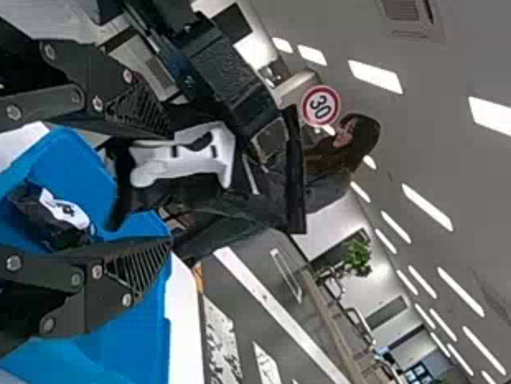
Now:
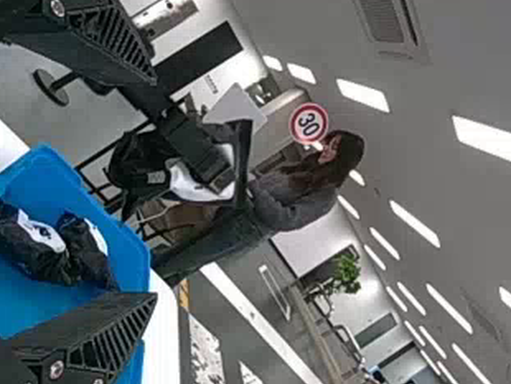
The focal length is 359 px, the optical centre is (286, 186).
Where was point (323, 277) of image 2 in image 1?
[334, 261]
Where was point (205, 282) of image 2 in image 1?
[218, 265]
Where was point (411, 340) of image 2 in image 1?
[421, 322]
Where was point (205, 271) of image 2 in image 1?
[218, 254]
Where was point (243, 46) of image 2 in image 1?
[252, 28]
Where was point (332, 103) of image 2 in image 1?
[344, 85]
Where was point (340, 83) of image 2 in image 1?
[352, 64]
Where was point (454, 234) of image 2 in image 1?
[467, 219]
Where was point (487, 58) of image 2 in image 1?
[506, 36]
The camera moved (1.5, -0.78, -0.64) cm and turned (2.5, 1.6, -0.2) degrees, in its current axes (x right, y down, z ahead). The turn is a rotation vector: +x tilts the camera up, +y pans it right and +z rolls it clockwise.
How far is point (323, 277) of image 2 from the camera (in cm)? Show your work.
Match in image 1: (334, 261)
Lens distortion: small
With the camera's turn undone = (334, 261) rotated by (-2.5, -1.6, 0.2) degrees = (324, 277)
Shift in x = 324 − 323 = 1 px, too small to triangulate
Depth ≈ 829.2 cm
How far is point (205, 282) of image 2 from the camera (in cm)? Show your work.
Match in image 1: (218, 265)
Lens distortion: small
With the camera's turn undone = (218, 265) rotated by (-2.5, -1.6, 0.2) degrees = (206, 282)
Shift in x = 206 − 205 = 1 px, too small to triangulate
Depth ≈ 347.5 cm
